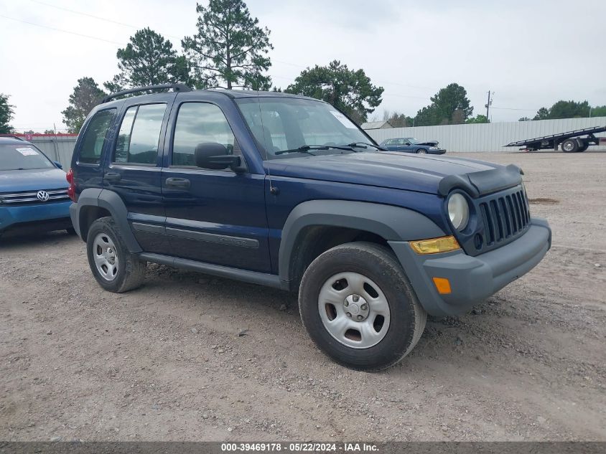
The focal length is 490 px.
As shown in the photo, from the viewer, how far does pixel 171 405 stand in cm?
302

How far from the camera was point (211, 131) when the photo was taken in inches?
163

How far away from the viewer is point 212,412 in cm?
293

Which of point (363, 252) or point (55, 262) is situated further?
point (55, 262)

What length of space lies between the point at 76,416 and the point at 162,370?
25.9 inches

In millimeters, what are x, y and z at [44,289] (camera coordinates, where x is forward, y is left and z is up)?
(5483, 2875, -696)

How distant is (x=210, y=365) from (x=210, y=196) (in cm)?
133

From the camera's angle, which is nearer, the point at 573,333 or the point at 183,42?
the point at 573,333

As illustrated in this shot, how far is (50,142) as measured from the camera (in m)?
20.4

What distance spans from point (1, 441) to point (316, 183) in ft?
7.90

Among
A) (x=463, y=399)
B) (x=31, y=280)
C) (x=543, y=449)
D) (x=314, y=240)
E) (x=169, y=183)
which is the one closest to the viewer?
(x=543, y=449)

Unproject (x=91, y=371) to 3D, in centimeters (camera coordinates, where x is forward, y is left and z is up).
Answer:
(349, 150, -103)

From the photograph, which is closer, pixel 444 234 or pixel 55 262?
pixel 444 234

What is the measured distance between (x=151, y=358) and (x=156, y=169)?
1.69m

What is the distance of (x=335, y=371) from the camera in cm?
337

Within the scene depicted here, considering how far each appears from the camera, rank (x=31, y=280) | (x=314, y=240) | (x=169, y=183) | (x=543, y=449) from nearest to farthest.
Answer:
(x=543, y=449) → (x=314, y=240) → (x=169, y=183) → (x=31, y=280)

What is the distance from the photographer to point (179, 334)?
161 inches

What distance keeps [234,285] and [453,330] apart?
7.79 feet

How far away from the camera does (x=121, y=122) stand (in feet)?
16.3

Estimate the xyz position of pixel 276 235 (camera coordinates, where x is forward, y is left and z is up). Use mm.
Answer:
(3662, 200, -64)

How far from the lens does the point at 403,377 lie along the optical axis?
3.26 meters

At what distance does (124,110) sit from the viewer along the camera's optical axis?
197 inches

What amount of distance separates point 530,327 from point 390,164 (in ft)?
5.83
